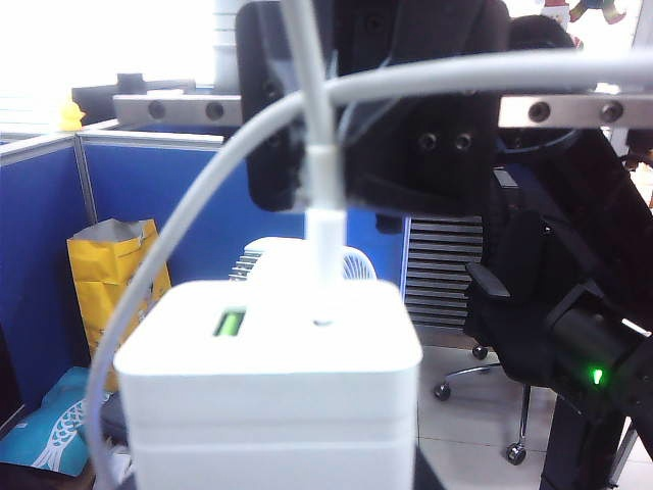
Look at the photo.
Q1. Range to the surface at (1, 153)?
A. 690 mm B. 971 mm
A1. A.

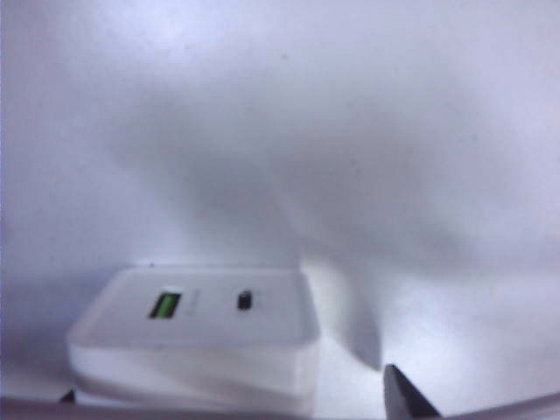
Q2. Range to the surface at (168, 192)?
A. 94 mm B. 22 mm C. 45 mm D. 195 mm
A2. A.

